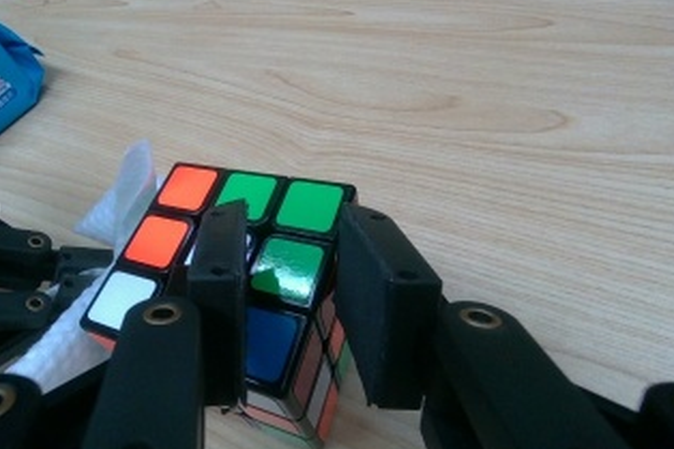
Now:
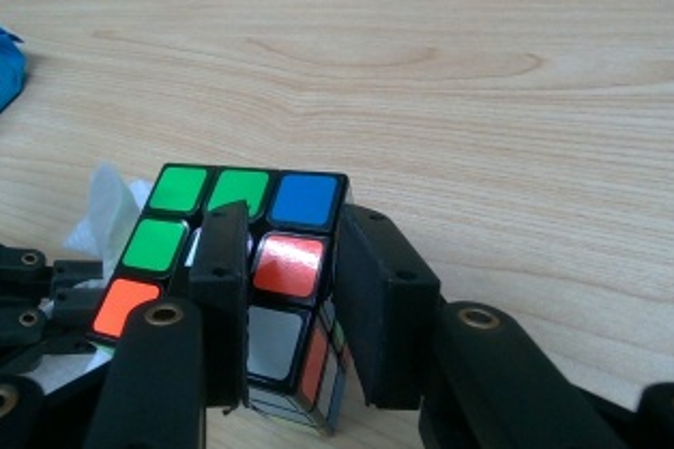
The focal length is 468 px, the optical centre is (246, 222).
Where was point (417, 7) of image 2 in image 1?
[441, 53]
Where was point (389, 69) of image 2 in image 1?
[408, 115]
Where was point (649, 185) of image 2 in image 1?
out of view
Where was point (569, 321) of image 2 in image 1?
hidden
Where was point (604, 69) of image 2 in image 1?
[632, 135]
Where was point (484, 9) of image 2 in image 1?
[509, 61]
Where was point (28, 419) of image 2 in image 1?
on the gripper
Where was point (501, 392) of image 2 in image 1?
on the gripper
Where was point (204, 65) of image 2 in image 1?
[221, 93]
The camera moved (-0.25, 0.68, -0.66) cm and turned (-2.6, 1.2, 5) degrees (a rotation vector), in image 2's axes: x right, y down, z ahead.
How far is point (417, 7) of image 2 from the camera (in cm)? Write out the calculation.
Match in image 1: (441, 53)
Lens distortion: small
Without the rotation = (441, 53) rotated by (2.6, -1.2, -5) degrees = (417, 14)
Disparity in y = 14 − 7 = 7 px, too small to triangulate
Estimated depth ≈ 22.7 cm
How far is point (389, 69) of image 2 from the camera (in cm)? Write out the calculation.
Match in image 1: (408, 115)
Lens distortion: small
Without the rotation = (408, 115) rotated by (2.6, -1.2, -5) degrees = (388, 80)
Disparity in y = 80 − 69 = 11 px
Pixels from centre = 80 − 222 = -142 px
Depth = (focal length × move down − pixels from centre × move ahead) / disparity = (468 × 0.68 − (-142) × (-0.66)) / 11 = (318.24 − 93.72) / 11 = 224.52 / 11 = 20.4 cm
